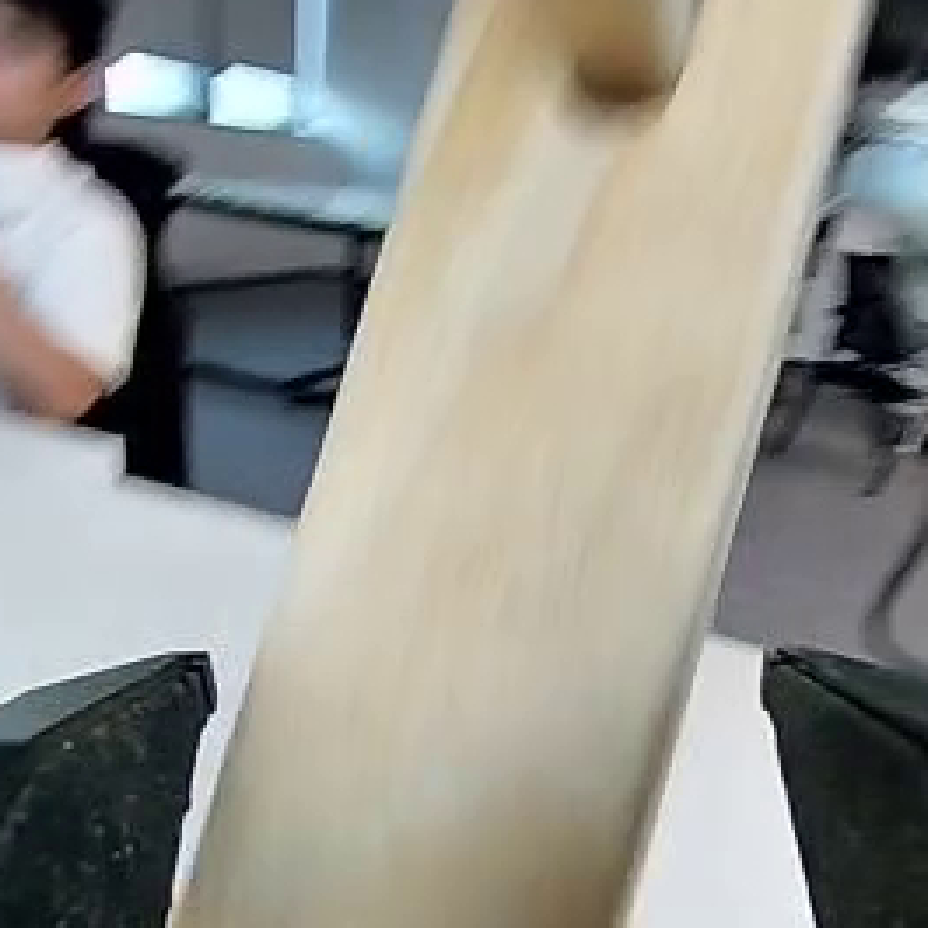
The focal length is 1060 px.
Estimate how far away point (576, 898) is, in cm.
9.8
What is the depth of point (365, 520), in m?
0.107
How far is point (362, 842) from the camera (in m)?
0.100
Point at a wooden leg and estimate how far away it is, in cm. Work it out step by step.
Location: (474, 667)
Opposite edges: (357, 347), (751, 458)
Span in the image = sqrt((751 - 357)**2 + (458 - 347)**2) = 409 px
Real span ~ 4.2 cm
Depth = focal length * real span / span in the image = 1060 * 4.2 / 409 = 10.9 cm
